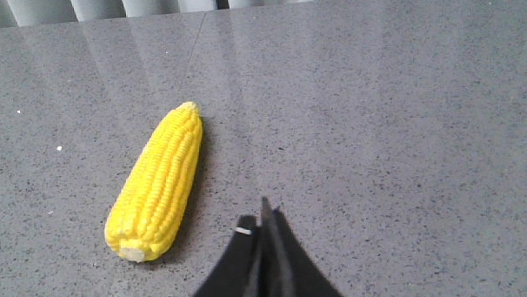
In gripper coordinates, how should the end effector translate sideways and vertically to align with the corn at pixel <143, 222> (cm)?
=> Move the gripper 8 centimetres to the left and 9 centimetres down.
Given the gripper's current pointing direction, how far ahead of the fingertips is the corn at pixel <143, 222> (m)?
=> 0.16 metres forward.
